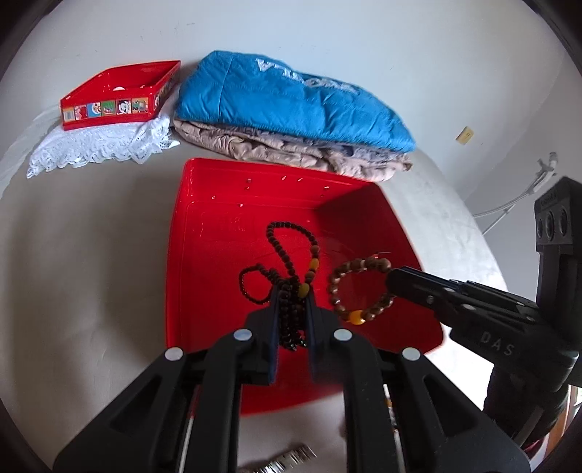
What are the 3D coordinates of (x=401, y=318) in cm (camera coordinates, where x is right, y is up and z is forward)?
(13.3, -9.6, 23.8)

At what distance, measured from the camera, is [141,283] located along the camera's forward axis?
181mm

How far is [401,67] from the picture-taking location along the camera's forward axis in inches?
18.73

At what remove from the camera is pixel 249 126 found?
0.311 metres

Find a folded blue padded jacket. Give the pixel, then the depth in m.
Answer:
[291, 102], 0.314 m

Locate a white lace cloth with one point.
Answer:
(98, 149)

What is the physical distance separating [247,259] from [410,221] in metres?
0.323

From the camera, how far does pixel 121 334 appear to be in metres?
0.146

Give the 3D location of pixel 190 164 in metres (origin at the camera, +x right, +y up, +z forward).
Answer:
(-0.104, 0.077, 0.204)

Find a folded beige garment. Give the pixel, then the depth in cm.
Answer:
[291, 149], 35.1 cm

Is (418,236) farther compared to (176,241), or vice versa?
(418,236)

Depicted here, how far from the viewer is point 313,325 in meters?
0.088

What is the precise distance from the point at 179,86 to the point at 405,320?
0.649m

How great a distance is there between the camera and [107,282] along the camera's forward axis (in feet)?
0.544

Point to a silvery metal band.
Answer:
[287, 460]

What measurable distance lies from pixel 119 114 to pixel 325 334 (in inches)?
17.68

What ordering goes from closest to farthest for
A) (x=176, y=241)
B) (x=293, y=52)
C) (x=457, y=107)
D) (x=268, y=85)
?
(x=176, y=241) < (x=268, y=85) < (x=293, y=52) < (x=457, y=107)

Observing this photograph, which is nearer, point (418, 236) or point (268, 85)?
point (268, 85)

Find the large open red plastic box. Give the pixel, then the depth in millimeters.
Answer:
[226, 254], 234 millimeters

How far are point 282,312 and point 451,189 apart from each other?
77.6 cm

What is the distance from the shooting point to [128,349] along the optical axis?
14.2cm

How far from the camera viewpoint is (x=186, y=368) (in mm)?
63
